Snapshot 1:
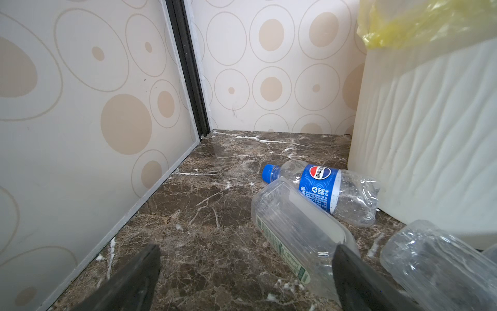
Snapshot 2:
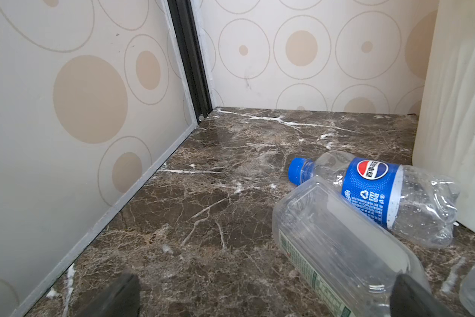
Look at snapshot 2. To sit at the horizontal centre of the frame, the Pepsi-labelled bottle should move left.
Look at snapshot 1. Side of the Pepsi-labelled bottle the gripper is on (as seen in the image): left
